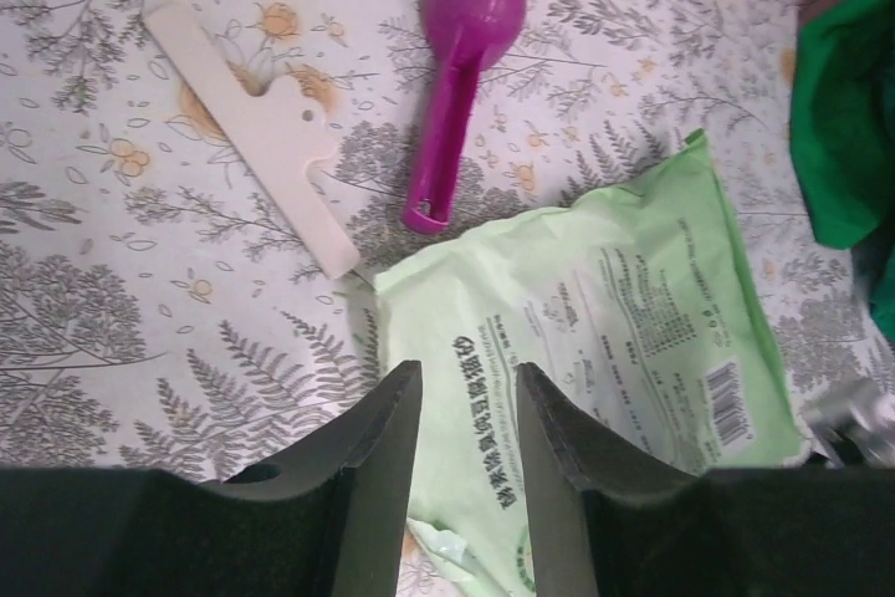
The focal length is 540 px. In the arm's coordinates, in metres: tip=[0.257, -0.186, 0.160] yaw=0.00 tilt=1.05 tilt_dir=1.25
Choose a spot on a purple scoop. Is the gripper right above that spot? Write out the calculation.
Purple scoop: pixel (472, 27)
Going straight down, the gripper lands at: (336, 363)
Error right in the image ≈ 0.062 m
Error up in the image ≈ 0.187 m
Image right, in the arm's axes = (cos(yaw), sin(yaw)) = (cos(0.00), sin(0.00)) = (1.000, 0.000)
Image up, in the arm's axes = (-sin(yaw), cos(yaw)) = (0.000, 1.000)
Move = error right · image right + error up · image up = 0.062 · (1.000, 0.000) + 0.187 · (0.000, 1.000) = (0.062, 0.187) m
New position = tip + move = (0.257, -0.186) + (0.062, 0.187) = (0.319, 0.001) m
Distance to move = √(0.062² + 0.187²) = 0.197 m
Lined up (within 0.02 m)? 0.197 ≥ 0.02, so no
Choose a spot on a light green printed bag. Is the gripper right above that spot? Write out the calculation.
Light green printed bag: pixel (597, 289)
Going straight down, the gripper lands at: (336, 363)
Error right in the image ≈ 0.164 m
Error up in the image ≈ 0.048 m
Image right, in the arm's axes = (cos(yaw), sin(yaw)) = (cos(0.00), sin(0.00)) = (1.000, 0.000)
Image up, in the arm's axes = (-sin(yaw), cos(yaw)) = (0.000, 1.000)
Move = error right · image right + error up · image up = 0.164 · (1.000, 0.000) + 0.048 · (0.000, 1.000) = (0.164, 0.048) m
New position = tip + move = (0.257, -0.186) + (0.164, 0.048) = (0.421, -0.138) m
Distance to move = √(0.164² + 0.048²) = 0.171 m
Lined up (within 0.02 m)? 0.171 ≥ 0.02, so no
